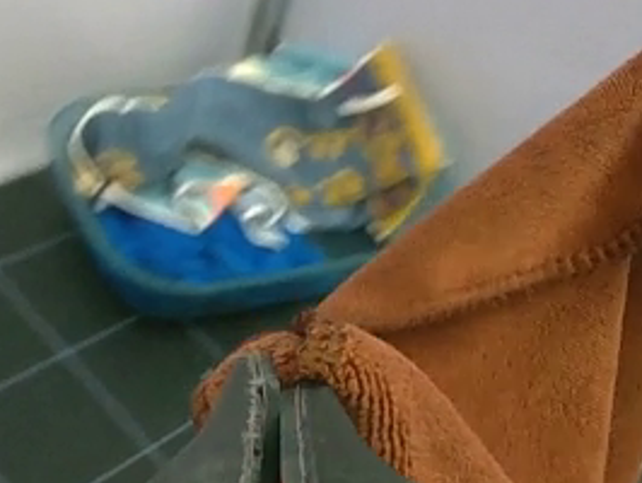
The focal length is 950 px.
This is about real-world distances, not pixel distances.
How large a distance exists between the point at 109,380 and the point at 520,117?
433 millimetres

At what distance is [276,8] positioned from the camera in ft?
3.321

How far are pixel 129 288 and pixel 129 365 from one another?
0.061 meters

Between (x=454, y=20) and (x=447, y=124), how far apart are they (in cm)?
10.1

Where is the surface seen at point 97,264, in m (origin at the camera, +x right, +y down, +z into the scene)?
(-0.177, 0.018, 0.747)

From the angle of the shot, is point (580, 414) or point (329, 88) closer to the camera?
point (580, 414)

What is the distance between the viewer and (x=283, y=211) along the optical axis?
0.881m

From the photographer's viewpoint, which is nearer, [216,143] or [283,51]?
[216,143]

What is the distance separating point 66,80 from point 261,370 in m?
0.790

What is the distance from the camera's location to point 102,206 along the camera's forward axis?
2.577ft

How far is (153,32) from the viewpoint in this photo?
0.923 m

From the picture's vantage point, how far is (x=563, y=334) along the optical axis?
0.224m

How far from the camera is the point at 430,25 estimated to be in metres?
0.900

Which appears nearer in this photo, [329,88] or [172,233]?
[172,233]

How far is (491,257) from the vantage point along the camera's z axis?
217 millimetres

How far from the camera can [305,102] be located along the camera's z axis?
937mm

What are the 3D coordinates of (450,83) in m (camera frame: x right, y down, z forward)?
(0.122, -0.150, 0.908)

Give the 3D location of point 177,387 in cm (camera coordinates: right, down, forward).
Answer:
(-11.4, 11.6, 74.7)

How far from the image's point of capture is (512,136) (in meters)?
0.884

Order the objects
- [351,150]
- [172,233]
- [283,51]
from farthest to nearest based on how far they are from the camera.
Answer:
1. [283,51]
2. [351,150]
3. [172,233]

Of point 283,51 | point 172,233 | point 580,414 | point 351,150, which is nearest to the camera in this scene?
point 580,414

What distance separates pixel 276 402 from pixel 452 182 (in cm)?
83.5

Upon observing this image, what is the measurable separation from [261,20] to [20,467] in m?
0.558
